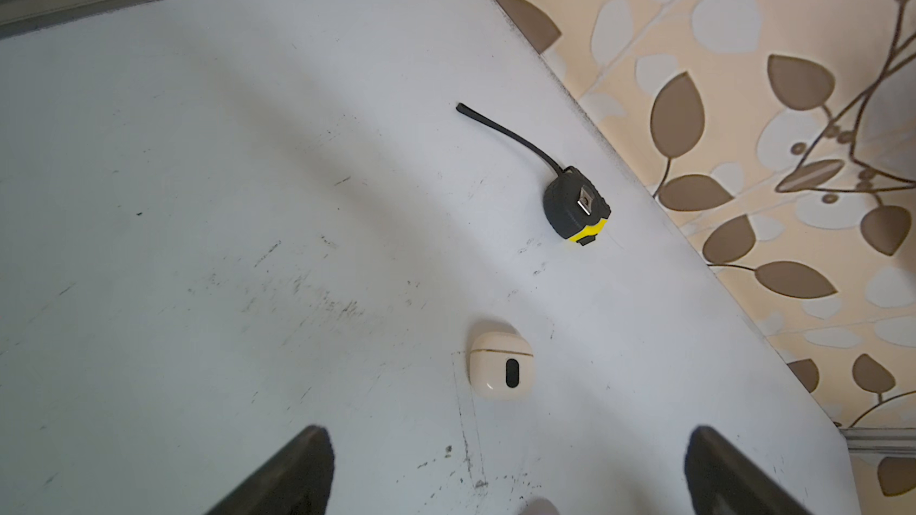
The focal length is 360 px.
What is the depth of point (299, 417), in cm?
19.8
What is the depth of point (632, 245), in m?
0.475
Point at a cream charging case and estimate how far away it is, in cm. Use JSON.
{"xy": [502, 353], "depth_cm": 27.1}
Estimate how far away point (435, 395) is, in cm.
24.8
